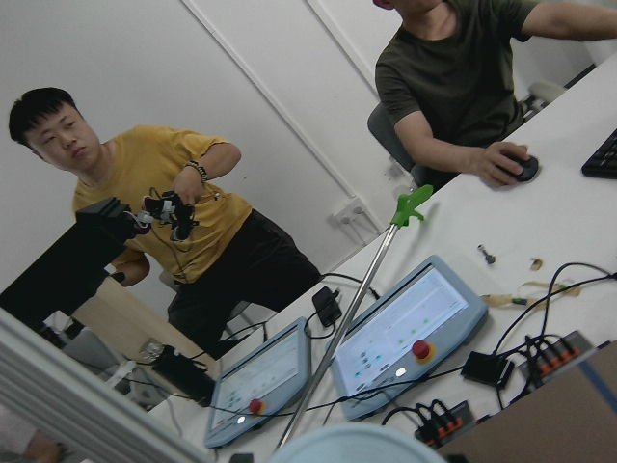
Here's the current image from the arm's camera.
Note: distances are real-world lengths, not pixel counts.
Question: how far is it the point at (x=298, y=195) to the point at (x=316, y=30)
Roughly is fine.
Answer: 3ft

Question: how far is it the point at (x=47, y=387) to the point at (x=105, y=20)
Roughly is fine.
Answer: 7ft

Question: how far is it the point at (x=521, y=372) to the point at (x=385, y=18)
Roughly is fine.
Answer: 6ft

Question: Tell me how far into the scene the point at (x=298, y=195) sits, measured from the camera. Roughly is fine.
Answer: 8ft

Question: I want to know how far the point at (x=256, y=126) is from the camera. Roughly is fine.
Answer: 7ft

Question: quick q: the point at (x=105, y=20) farther from cam than the point at (x=521, y=372)?
Answer: yep

